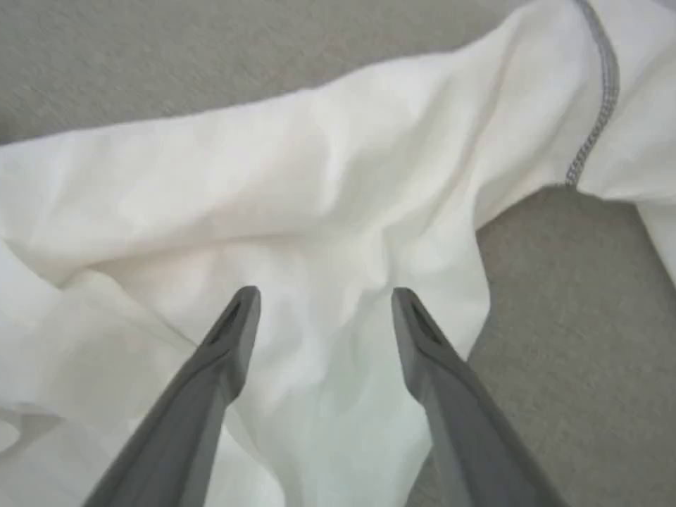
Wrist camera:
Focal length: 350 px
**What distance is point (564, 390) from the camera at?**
About 16.3 cm

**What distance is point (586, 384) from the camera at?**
About 16.5 cm

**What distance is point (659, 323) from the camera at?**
About 18.0 cm

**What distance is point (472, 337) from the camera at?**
About 16.2 cm

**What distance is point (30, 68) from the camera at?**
About 18.8 cm

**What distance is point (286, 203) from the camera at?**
About 15.0 cm

